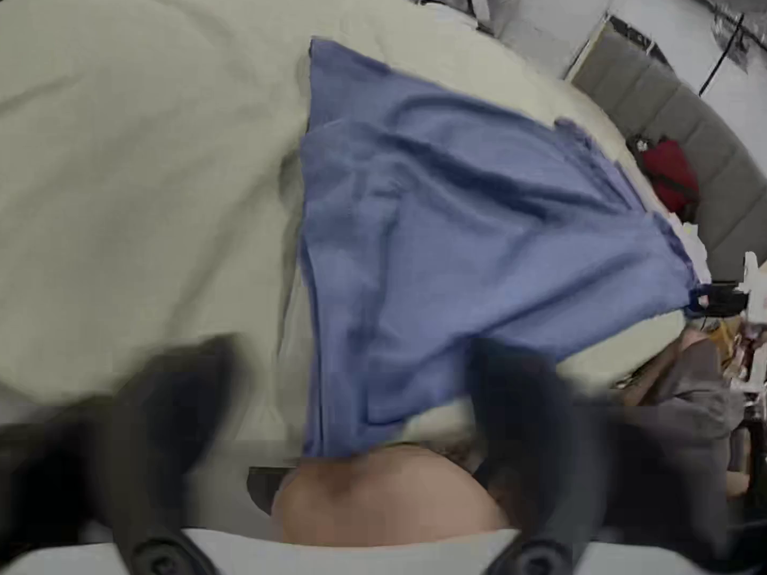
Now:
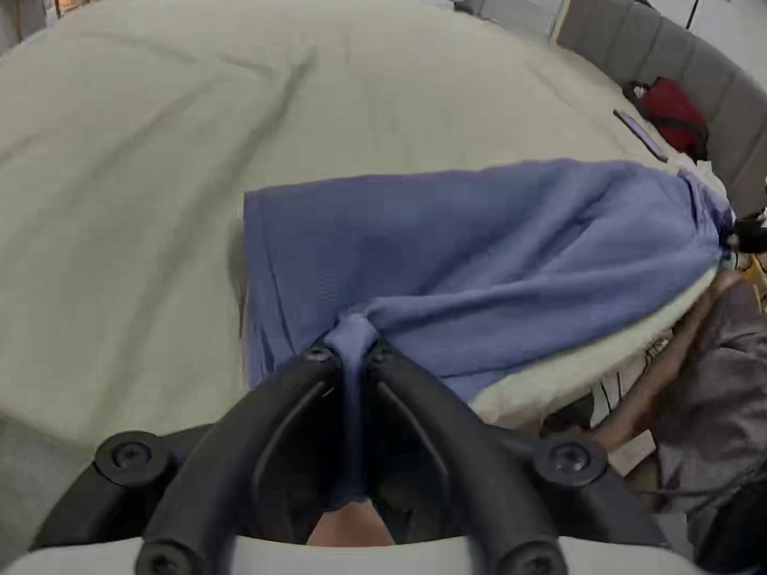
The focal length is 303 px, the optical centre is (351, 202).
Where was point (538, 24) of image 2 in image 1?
[555, 60]
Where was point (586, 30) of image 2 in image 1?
[603, 76]
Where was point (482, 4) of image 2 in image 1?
[504, 29]
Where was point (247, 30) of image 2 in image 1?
[282, 14]
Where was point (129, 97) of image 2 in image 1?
[157, 61]
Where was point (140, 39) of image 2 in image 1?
[171, 0]
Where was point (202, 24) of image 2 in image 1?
out of view
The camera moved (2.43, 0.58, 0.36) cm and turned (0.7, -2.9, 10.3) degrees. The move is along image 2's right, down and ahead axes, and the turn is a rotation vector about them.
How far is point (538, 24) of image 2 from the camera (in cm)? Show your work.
Match in image 1: (555, 60)
Lens distortion: too large to triangulate
Depth ≈ 217.9 cm
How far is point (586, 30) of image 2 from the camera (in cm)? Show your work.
Match in image 1: (603, 76)
Lens distortion: too large to triangulate
Depth ≈ 86.0 cm
